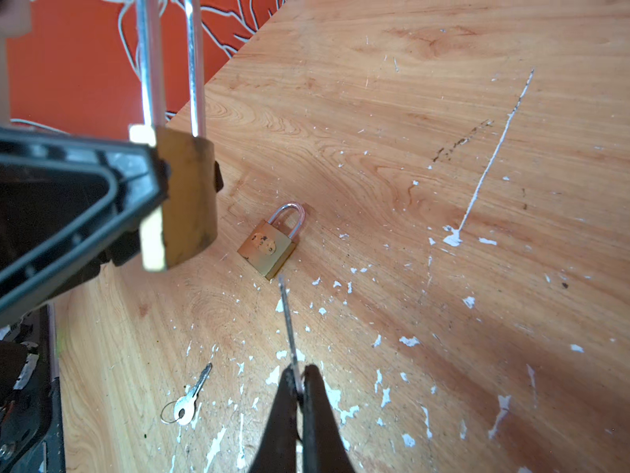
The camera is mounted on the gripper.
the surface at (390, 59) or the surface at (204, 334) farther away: The surface at (390, 59)
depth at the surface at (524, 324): 163 millimetres
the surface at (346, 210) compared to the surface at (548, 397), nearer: The surface at (548, 397)
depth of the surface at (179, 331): 255 millimetres
